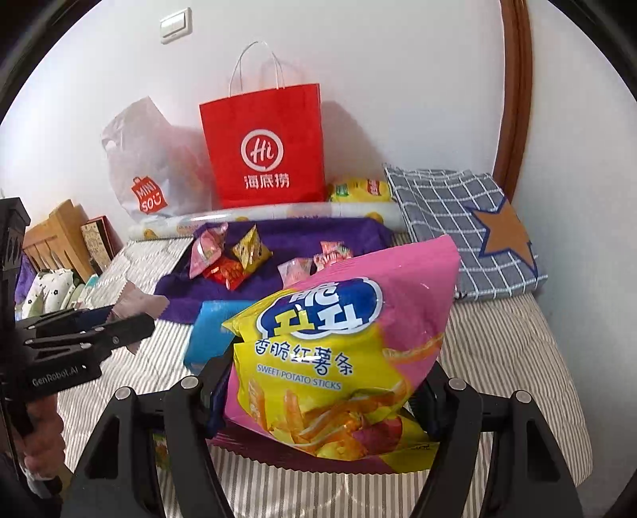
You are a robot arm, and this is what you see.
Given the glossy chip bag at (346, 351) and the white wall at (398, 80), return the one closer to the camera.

Of the glossy chip bag at (346, 351) and the white wall at (398, 80), the shallower in depth is the glossy chip bag.

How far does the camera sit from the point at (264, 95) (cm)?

In camera coordinates, the point at (264, 95) has a depth of 33.4 centimetres.

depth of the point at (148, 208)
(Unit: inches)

From where the picture was taken, the point at (148, 208) is about 17.6 inches away.

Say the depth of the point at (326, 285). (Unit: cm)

From the lens, the point at (326, 285) is about 8.7 centimetres away.

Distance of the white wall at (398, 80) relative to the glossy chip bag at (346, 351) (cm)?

The Euclidean distance from the glossy chip bag at (346, 351) to the white wall at (398, 80) measures 56.4 centimetres.

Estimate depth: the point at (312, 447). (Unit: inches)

Measured from the camera, the point at (312, 447) is 2.4 inches away.

